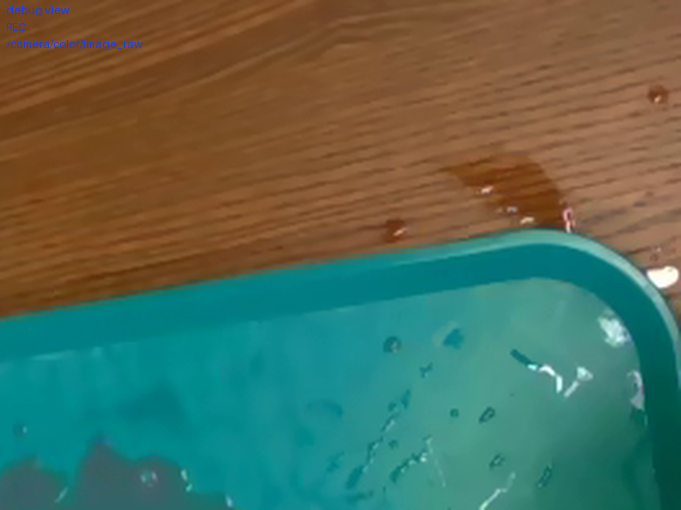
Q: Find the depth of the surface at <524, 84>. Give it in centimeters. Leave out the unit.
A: 30.2
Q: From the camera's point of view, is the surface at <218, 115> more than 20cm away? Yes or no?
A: yes
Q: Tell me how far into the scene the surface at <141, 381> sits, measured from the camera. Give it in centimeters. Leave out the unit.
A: 34.1
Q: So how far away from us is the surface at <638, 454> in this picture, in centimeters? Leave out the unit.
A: 27.2
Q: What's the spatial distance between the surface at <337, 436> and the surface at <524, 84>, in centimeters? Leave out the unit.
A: 14.4
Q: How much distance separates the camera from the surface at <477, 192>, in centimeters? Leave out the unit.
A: 30.4
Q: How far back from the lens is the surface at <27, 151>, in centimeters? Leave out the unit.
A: 37.8
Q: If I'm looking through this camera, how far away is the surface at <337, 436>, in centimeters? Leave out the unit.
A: 30.9
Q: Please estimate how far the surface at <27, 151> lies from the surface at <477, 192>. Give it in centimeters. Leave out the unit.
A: 20.1
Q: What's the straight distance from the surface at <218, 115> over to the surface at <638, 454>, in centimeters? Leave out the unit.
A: 20.5
